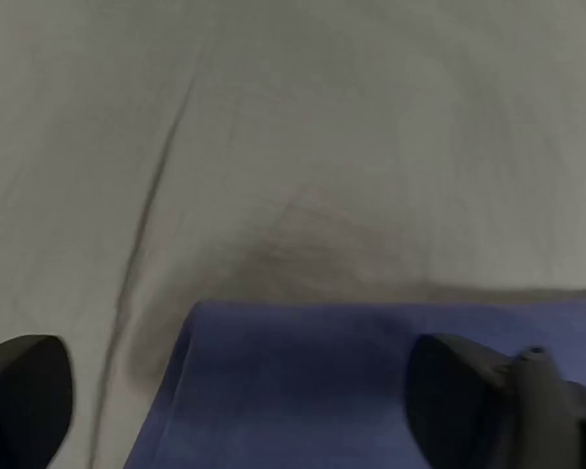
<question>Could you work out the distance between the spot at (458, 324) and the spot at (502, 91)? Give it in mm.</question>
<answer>Approx. 132mm</answer>
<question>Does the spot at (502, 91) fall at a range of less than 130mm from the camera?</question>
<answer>No</answer>
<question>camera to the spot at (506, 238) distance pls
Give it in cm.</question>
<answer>Approx. 15.0cm</answer>
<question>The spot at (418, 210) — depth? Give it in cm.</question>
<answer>Approx. 15.0cm</answer>
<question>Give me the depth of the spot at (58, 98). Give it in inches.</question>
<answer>Approx. 5.9in</answer>
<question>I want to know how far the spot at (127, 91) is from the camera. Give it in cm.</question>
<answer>Approx. 15.5cm</answer>
